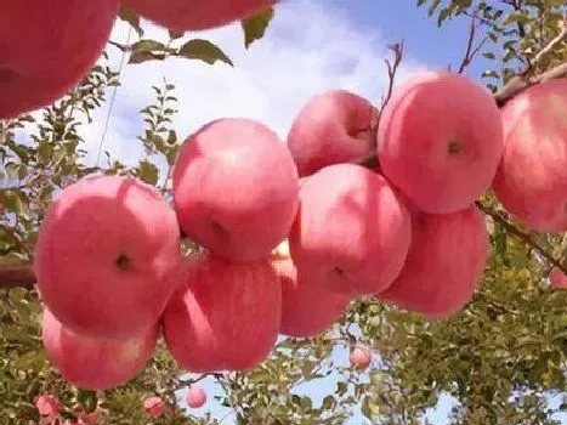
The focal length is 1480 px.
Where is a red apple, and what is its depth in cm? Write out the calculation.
Position in the image: (108, 256)
Edge pixels: (101, 336), (115, 176)
Size in pixels = sqrt((115 - 101)^2 + (336 - 176)^2) = 161 px
Real size ≈ 8.6 cm
Depth = focal length * real size / size in pixels = 1480 * 8.6 / 161 = 79.1 cm
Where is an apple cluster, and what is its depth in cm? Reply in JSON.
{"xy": [311, 222], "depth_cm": 82.2}
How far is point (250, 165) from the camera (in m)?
0.81
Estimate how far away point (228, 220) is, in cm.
79.4
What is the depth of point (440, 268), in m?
0.83
